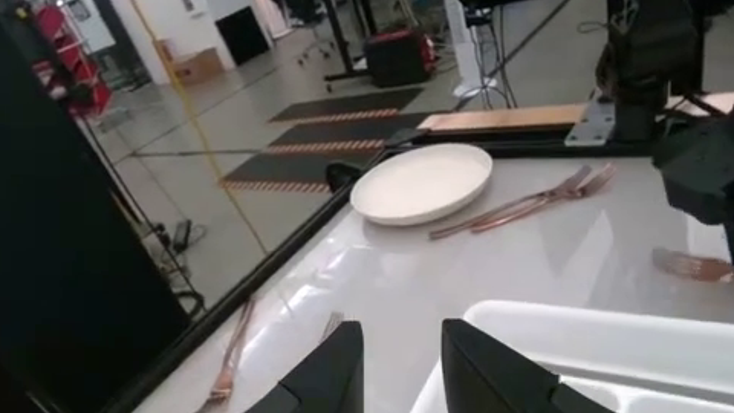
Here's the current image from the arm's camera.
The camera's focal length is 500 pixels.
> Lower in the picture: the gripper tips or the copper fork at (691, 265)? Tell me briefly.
In the picture, the gripper tips appear lower than the copper fork at (691, 265).
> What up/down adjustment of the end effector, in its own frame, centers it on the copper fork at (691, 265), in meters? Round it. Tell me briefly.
Move the gripper 0.10 meters down.
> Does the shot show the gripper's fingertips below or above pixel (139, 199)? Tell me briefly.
In the shot, the gripper's fingertips are below pixel (139, 199).
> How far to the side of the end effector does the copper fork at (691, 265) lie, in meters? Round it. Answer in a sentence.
For the fingers to line up with the copper fork at (691, 265), the hand should shift 0.29 meters to the right.
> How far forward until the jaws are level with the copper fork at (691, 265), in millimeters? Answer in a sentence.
Along the gripper's pointing direction, the copper fork at (691, 265) lies ahead of the fingertips by 317 millimeters.
